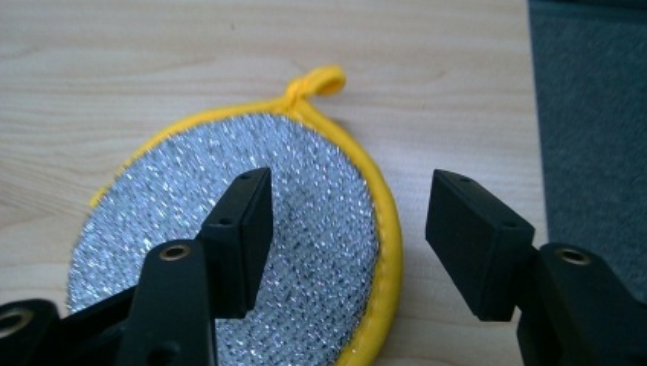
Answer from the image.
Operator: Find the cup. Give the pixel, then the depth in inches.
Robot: I can't find the cup in this picture.
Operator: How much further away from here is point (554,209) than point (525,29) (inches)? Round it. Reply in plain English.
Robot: Measured from the camera, point (554,209) sits behind point (525,29) by 23 inches.
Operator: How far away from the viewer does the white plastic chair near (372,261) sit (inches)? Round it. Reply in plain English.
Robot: The camera can't see the white plastic chair from here.
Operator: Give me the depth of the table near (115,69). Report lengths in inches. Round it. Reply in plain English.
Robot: The distance between the lens and the table near (115,69) is 7 inches.
